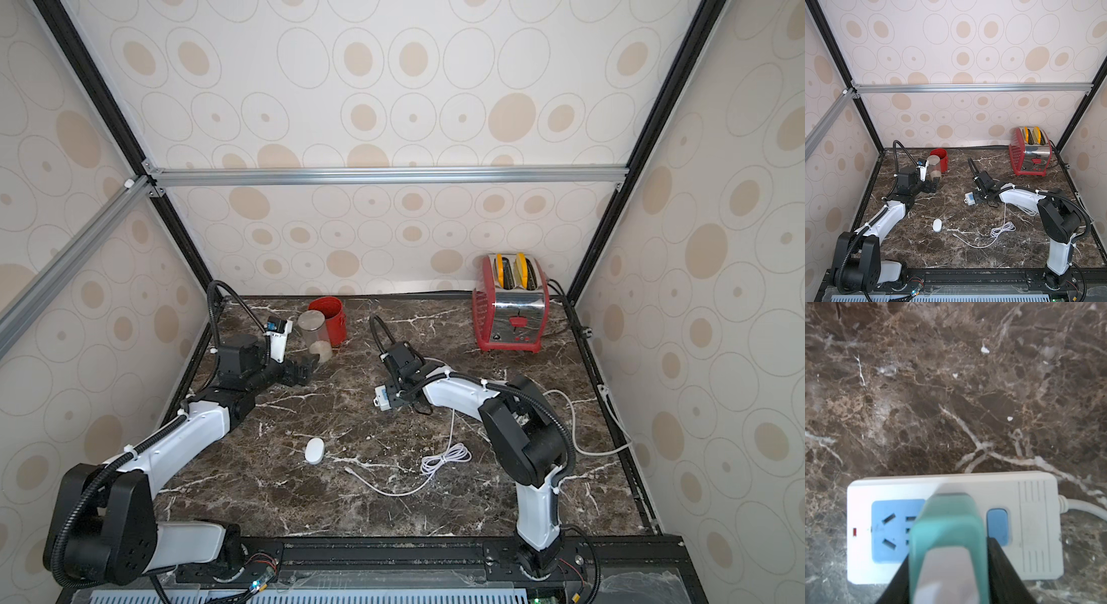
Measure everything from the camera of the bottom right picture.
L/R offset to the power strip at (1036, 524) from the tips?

right by 48 mm

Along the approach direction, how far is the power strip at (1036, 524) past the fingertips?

10 mm

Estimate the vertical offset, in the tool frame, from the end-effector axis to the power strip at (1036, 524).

up by 6 mm

